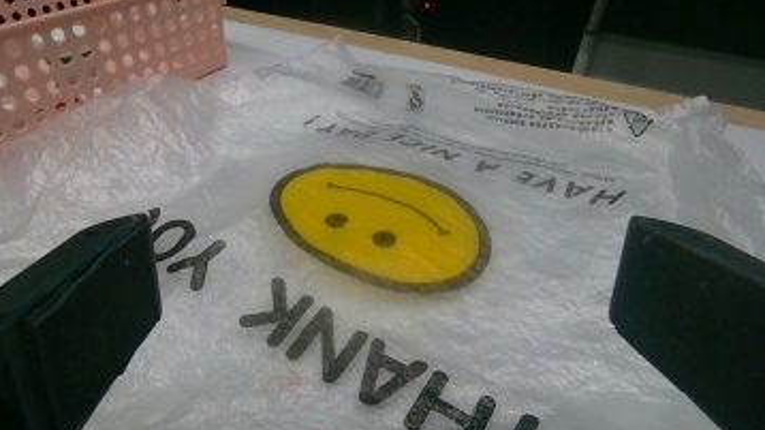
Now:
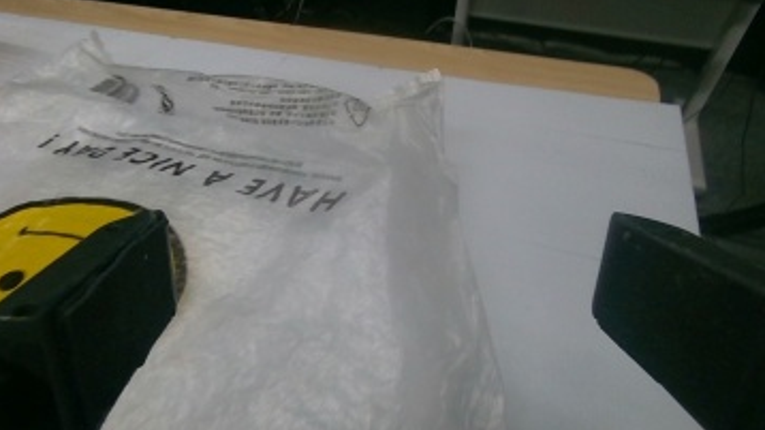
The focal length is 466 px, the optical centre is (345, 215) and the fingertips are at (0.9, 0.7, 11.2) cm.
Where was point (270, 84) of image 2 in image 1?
[534, 93]
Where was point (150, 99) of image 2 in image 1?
[397, 97]
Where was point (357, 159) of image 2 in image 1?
[634, 164]
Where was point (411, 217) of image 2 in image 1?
[703, 219]
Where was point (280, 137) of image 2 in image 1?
[546, 140]
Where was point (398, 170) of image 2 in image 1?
[683, 177]
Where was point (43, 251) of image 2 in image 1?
[354, 202]
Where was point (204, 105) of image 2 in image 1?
[462, 106]
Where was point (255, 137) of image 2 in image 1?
[516, 138]
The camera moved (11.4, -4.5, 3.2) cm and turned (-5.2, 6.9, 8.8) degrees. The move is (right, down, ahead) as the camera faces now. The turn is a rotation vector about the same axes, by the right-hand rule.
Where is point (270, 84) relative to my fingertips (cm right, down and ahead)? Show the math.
Same point in image 1: (534, 93)
Lens distortion: small
Corrected for the turn = (534, 93) rotated by (5.2, -6.9, -8.8) degrees = (453, 29)
Parallax in x = 453 - 270 = 183 px
Pixels from centre = 453 - 345 = 108 px
Depth = (focal length * move right - pixels from centre * move ahead) / parallax = (466 * 11.4 - 108 * 3.2) / 183 = (5312.4 - 345.6) / 183 = 4966.8 / 183 = 27.1 cm
Right of the camera = (x - centre x) * depth / focal length = (270 - 345) * 27.1 / 466 = -4.4 cm
Down from the camera = (y - centre y) * depth / focal length = (84 - 215) * 27.1 / 466 = -7.6 cm
Offset = (right, down, depth) - fingertips = (-4.4, -7.6, 27.1) - (0.9, 0.7, 11.2) = (-5.3, -8.3, 15.9) cm
Is that point where the fingertips would close? no
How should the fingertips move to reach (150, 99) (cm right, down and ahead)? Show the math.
Same point in image 1: (397, 97)
Lens distortion: small
Corrected for the turn = (397, 97) rotated by (5.2, -6.9, -8.8) degrees = (319, 49)
Parallax in x = 319 - 150 = 169 px
Pixels from centre = 319 - 345 = -26 px
Depth = (focal length * move right - pixels from centre * move ahead) / parallax = (466 * 11.4 - (-26) * 3.2) / 169 = (5312.4 - (-83.2)) / 169 = 5395.6 / 169 = 31.9 cm
Right of the camera = (x - centre x) * depth / focal length = (150 - 345) * 31.9 / 466 = -13.3 cm
Down from the camera = (y - centre y) * depth / focal length = (99 - 215) * 31.9 / 466 = -7.9 cm
Offset = (right, down, depth) - fingertips = (-13.3, -7.9, 31.9) - (0.9, 0.7, 11.2) = (-14.2, -8.6, 20.7) cm
Is that point where the fingertips would close? no
